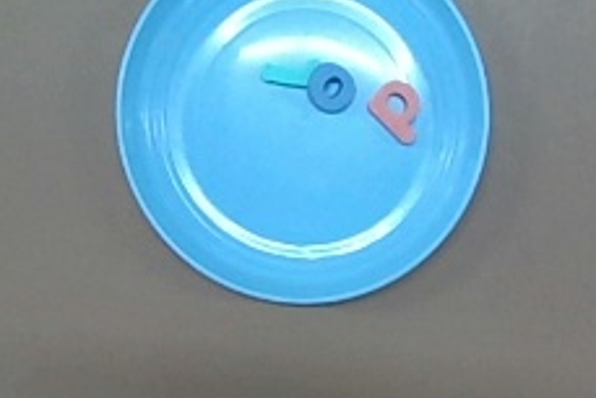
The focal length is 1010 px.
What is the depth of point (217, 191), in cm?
56.0
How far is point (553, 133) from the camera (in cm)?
55.8
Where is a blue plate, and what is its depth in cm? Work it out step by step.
Location: (292, 201)
Endpoints: (118, 114), (487, 114)
Size in pixels = 487 - 118 = 369 px
True size ≈ 19.7 cm
Distance = focal length · true size / size in pixels = 1010 · 19.7 / 369 = 53.9 cm
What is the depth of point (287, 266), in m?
0.564
